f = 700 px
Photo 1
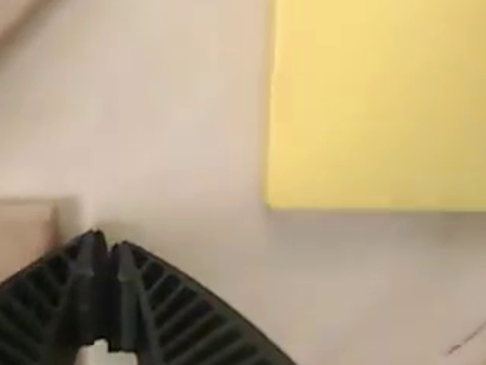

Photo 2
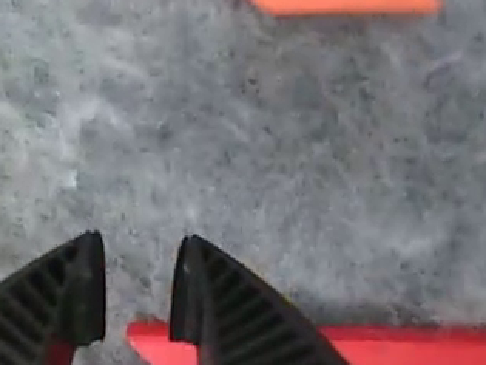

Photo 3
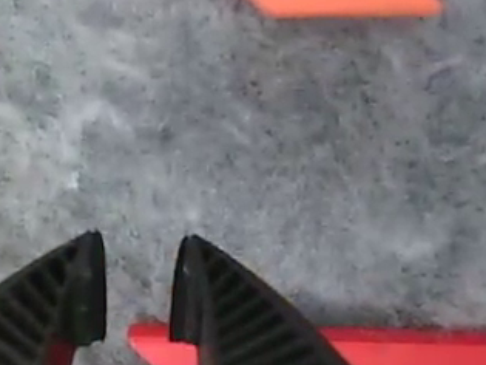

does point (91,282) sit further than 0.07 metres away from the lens Yes.
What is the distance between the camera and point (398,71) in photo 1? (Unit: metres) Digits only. 0.120
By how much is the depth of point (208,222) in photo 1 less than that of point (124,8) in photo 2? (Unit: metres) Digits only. 0.026
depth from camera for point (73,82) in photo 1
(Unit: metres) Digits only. 0.116
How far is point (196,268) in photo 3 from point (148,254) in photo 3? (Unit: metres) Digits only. 0.041
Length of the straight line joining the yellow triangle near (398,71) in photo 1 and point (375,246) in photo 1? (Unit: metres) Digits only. 0.031
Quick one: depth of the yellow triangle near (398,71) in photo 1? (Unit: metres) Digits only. 0.120
